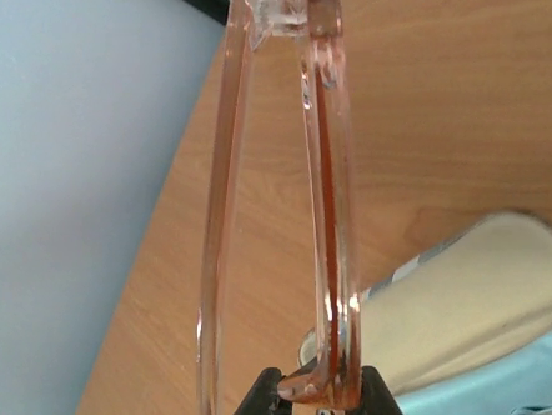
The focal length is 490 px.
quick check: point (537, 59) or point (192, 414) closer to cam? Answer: point (537, 59)
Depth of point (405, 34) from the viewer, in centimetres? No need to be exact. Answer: 37
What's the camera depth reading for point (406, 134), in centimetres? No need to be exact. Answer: 33
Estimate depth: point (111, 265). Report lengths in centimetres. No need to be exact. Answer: 72
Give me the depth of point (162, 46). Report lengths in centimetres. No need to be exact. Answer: 70
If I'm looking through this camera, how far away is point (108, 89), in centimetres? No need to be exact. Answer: 67
